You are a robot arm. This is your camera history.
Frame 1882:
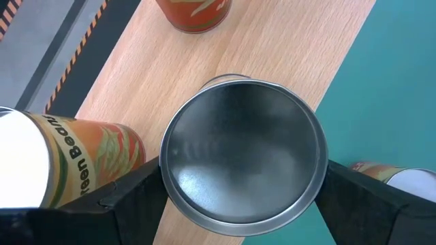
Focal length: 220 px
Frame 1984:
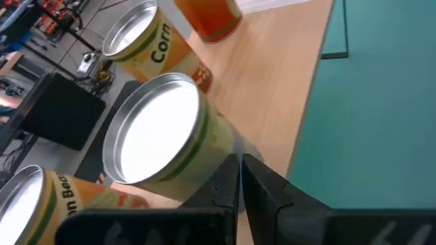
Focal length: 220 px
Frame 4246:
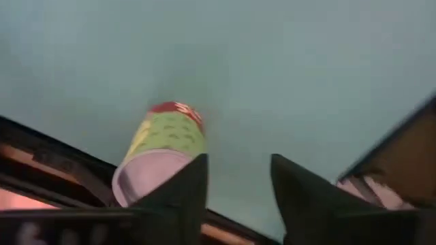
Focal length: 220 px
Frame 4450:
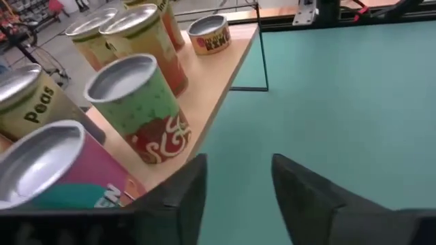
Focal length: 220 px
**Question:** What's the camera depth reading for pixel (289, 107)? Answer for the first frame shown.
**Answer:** 9 centimetres

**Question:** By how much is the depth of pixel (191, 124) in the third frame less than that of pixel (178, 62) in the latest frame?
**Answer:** 9 centimetres

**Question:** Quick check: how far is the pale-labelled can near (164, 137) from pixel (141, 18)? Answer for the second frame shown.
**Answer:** 14 centimetres

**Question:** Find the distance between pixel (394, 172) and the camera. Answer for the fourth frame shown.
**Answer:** 29 centimetres

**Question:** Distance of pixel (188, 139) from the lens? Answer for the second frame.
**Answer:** 10 centimetres

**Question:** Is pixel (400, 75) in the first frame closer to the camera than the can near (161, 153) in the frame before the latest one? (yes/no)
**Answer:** no

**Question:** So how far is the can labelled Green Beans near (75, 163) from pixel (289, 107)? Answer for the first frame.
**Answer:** 12 centimetres

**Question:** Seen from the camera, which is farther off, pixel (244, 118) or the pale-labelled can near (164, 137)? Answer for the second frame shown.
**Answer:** pixel (244, 118)

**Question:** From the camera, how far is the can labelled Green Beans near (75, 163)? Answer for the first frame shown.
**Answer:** 12 centimetres

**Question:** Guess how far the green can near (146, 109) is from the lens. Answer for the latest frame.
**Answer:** 17 centimetres

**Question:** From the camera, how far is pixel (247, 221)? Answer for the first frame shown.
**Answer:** 9 centimetres

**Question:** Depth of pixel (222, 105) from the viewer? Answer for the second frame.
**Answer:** 23 centimetres

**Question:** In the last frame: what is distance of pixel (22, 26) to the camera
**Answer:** 278 centimetres

